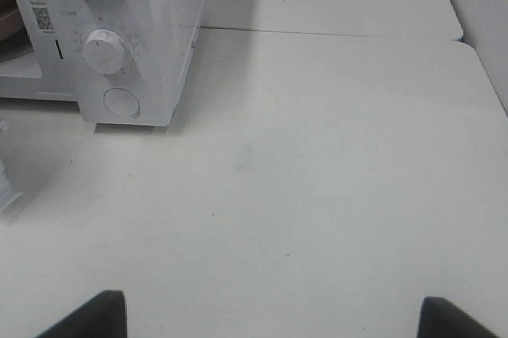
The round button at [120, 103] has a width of 3.5 cm.
